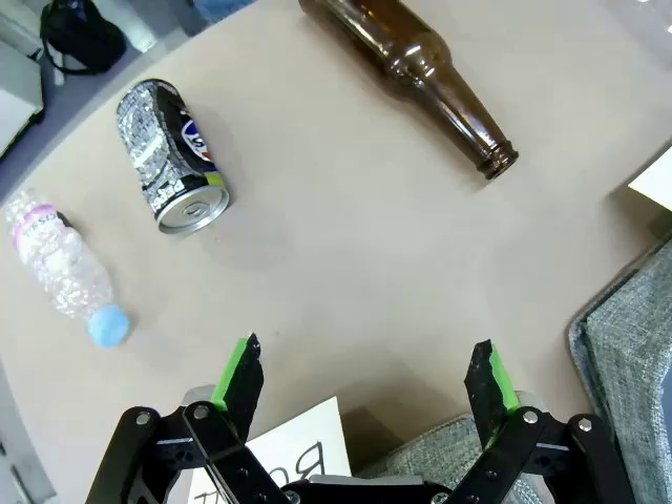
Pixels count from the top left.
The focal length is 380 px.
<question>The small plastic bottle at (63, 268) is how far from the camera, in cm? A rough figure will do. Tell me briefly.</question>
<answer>The small plastic bottle at (63, 268) is at a depth of 27 cm.</answer>
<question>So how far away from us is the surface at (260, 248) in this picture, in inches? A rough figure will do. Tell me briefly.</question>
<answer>The surface at (260, 248) has a depth from the camera of 10 in.</answer>
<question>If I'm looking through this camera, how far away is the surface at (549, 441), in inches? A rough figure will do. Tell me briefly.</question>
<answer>In camera coordinates, the surface at (549, 441) has a depth of 3 in.</answer>
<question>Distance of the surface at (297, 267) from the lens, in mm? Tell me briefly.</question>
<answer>From the viewpoint of this photo, the surface at (297, 267) is 246 mm away.</answer>
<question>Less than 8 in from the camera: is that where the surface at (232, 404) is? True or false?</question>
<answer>true</answer>
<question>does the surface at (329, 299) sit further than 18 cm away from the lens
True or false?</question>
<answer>true</answer>
